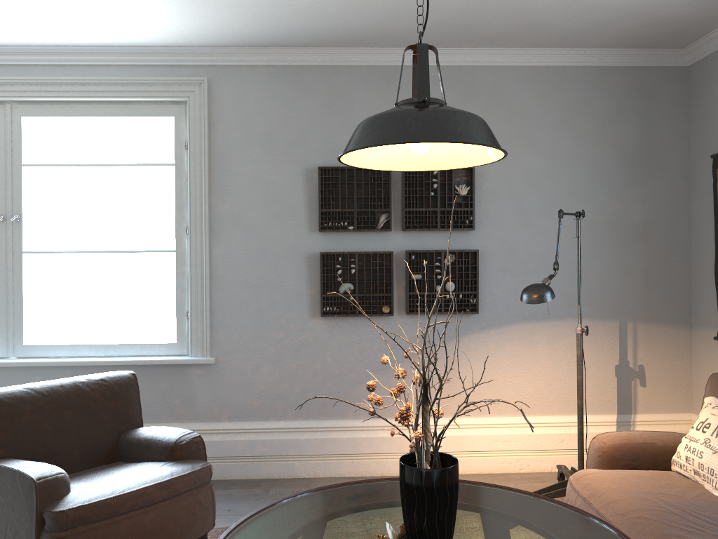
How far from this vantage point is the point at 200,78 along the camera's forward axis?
156 inches

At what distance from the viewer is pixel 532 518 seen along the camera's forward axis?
2096mm

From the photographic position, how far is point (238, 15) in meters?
3.44

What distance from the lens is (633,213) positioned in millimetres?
4105

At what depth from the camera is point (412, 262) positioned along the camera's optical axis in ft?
13.2

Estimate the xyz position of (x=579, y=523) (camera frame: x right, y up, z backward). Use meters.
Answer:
(0.73, -0.85, -2.06)

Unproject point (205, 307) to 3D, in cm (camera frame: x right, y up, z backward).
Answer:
(-98, -26, -395)

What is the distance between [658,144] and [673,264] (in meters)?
0.80

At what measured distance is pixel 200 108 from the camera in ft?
13.0

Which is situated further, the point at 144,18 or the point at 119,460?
the point at 144,18

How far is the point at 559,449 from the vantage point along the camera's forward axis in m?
4.04

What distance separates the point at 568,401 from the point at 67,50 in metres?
3.92

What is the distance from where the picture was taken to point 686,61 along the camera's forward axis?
13.4 feet

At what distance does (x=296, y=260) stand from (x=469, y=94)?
1564 mm

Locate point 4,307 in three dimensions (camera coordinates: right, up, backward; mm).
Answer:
(-2269, -270, -3981)

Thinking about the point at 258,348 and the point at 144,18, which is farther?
the point at 258,348

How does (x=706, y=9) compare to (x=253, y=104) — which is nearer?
(x=706, y=9)

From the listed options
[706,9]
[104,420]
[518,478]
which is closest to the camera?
[104,420]

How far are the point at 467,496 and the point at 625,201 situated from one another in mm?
2589

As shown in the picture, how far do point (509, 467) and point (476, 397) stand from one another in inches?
19.4

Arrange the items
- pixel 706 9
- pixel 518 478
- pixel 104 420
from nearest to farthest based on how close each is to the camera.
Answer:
pixel 104 420, pixel 706 9, pixel 518 478

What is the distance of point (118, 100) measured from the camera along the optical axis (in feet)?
13.1

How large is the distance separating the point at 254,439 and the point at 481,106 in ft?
8.55
